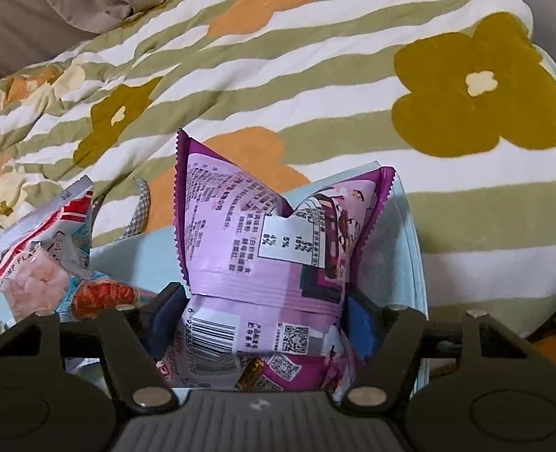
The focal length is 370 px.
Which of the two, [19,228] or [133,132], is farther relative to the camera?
[133,132]

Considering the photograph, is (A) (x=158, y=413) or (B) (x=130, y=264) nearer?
(A) (x=158, y=413)

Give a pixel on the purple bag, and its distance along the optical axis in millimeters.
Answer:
(268, 235), 118 millimeters

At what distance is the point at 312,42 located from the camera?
0.608 meters

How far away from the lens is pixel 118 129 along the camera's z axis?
2.296ft

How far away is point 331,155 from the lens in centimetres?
47.7

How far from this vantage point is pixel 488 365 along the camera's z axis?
0.063 m

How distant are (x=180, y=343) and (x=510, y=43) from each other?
57.3 centimetres

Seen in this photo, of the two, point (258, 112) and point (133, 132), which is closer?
point (258, 112)

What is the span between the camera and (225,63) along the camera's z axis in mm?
646

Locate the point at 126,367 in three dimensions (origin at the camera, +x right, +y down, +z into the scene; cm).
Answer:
(-3.1, 3.0, 6.7)

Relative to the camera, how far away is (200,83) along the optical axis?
63.6 centimetres

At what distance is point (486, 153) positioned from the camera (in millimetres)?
391

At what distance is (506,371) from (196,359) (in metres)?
0.091

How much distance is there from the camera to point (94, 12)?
964 millimetres

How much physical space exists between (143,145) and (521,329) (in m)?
0.680

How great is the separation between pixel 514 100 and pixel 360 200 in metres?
0.418

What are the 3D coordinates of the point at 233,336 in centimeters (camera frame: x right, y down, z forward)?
(-1.3, 3.4, 10.9)
